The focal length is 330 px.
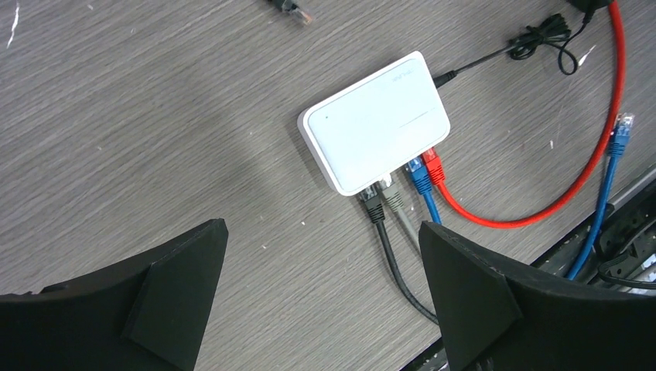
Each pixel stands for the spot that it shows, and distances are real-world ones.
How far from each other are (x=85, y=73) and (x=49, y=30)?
29 mm

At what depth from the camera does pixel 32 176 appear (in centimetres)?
20.6

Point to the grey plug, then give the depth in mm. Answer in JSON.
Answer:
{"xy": [392, 198], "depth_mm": 263}

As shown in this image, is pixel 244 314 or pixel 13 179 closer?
pixel 13 179

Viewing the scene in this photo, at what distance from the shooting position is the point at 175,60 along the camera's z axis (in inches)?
8.63

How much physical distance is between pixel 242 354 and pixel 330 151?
174 millimetres

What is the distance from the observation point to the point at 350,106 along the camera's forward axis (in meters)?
0.23

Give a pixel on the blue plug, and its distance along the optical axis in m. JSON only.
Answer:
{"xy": [418, 176], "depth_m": 0.265}

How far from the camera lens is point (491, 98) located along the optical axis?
0.29 meters

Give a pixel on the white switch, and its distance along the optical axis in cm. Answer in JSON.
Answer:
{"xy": [377, 122], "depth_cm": 24.1}

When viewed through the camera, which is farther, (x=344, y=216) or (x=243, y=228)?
(x=344, y=216)

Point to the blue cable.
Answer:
(620, 127)

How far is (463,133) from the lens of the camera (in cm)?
29.0

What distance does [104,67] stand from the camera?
0.21 m

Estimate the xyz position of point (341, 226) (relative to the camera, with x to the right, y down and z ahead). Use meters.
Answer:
(0.011, 0.032, 0.270)

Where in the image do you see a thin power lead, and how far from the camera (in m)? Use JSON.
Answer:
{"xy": [480, 61], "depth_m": 0.281}

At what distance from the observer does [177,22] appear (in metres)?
0.22

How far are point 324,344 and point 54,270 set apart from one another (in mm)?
204

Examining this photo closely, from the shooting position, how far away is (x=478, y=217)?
11.67 inches

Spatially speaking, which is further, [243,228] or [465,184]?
[465,184]

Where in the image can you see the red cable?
(544, 213)

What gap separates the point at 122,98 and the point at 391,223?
8.57 inches

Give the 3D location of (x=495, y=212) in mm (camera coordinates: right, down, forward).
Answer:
(157, 25, 312)
